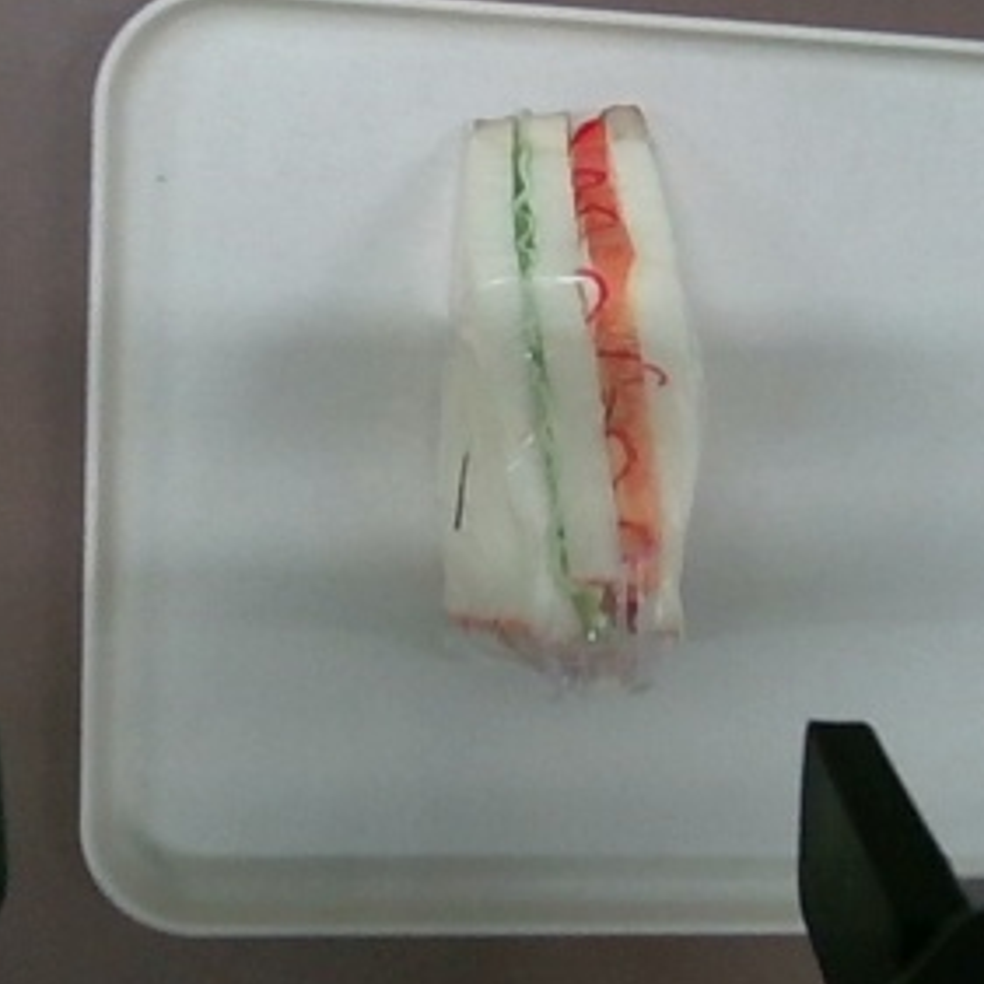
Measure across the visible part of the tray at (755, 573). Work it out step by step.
Real span ~ 26.9 cm
Endpoints: (747, 930), (769, 26)
Span in the image = sqrt((769 - 747)**2 + (930 - 26)**2) = 904 px
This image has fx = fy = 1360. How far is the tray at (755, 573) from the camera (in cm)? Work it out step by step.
Distance from the camera = focal length * real span / span in the image = 1360 * 26.9 / 904 = 40.5 cm
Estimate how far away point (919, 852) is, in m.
0.117
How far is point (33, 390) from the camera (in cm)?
36.6
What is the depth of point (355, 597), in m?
0.383
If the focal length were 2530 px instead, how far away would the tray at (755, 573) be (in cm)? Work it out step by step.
Distance from the camera = focal length * real span / span in the image = 2530 * 26.9 / 904 = 75.3 cm
